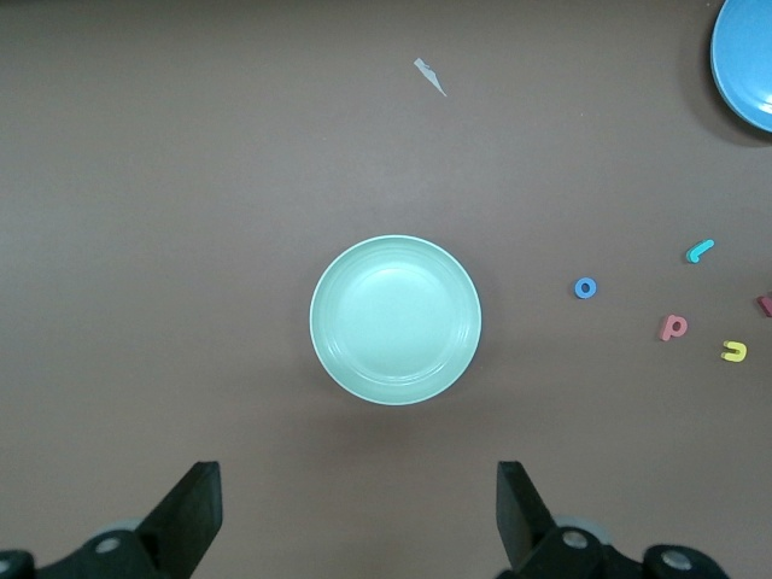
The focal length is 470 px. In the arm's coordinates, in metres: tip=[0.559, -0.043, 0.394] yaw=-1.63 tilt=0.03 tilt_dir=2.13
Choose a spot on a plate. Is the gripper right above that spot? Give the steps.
Plate: pixel (395, 304)
Going straight down, the gripper lands at: (390, 311)
Error right in the image ≈ 0.006 m
Error up in the image ≈ 0.008 m
Image right, in the arm's axes = (cos(yaw), sin(yaw)) = (cos(-1.63), sin(-1.63)) = (-0.059, -0.998)
Image up, in the arm's axes = (-sin(yaw), cos(yaw)) = (0.998, -0.059)
Move = error right * image right + error up * image up = 0.006 * (-0.059, -0.998) + 0.008 * (0.998, -0.059) = (0.008, -0.006) m
New position = tip + move = (0.559, -0.043) + (0.008, -0.006) = (0.567, -0.049) m
Length of the move = sqrt(0.008^2 + (-0.006)^2) = 0.010 m
Lined up (within 0.02 m)? 0.010 < 0.02, so yes
